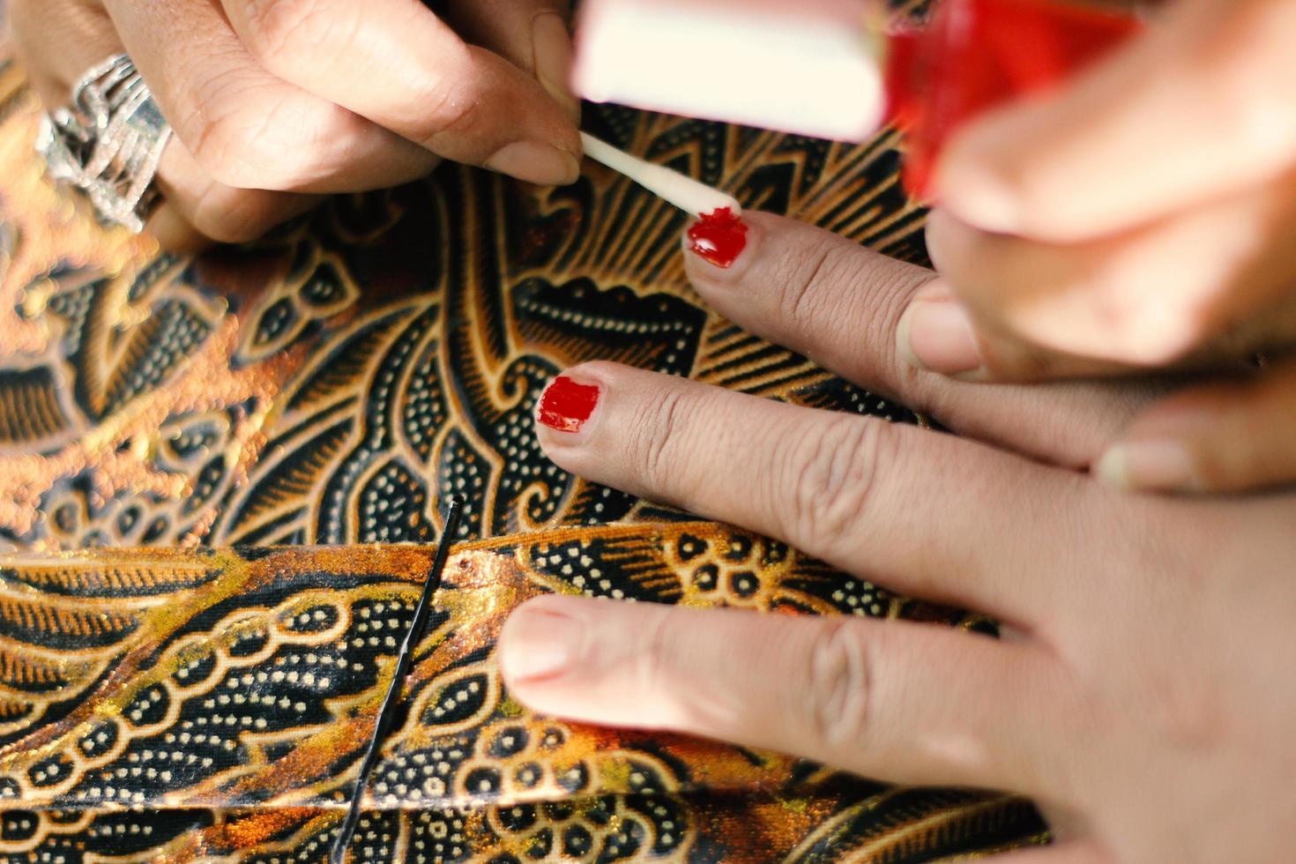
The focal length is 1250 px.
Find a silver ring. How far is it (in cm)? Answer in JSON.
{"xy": [109, 143], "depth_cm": 17.9}
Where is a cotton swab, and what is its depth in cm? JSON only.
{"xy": [661, 180], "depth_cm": 16.4}
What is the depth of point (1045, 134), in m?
0.10
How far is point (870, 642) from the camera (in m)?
0.13
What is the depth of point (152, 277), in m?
0.18
